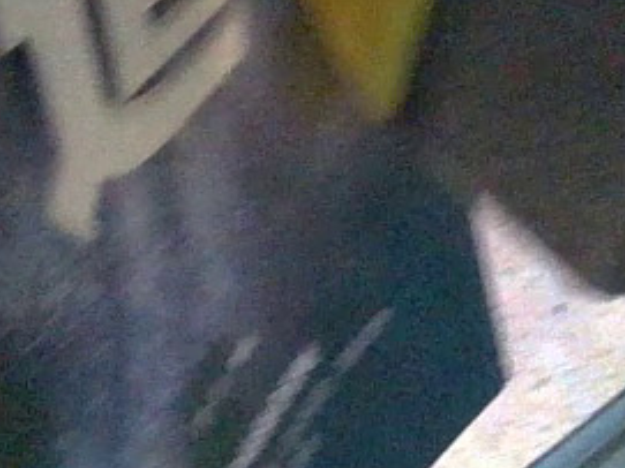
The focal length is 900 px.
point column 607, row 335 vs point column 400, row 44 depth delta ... 18 centimetres.
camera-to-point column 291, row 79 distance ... 15 centimetres.
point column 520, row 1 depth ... 10 centimetres.
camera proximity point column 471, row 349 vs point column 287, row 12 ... Point column 287, row 12.
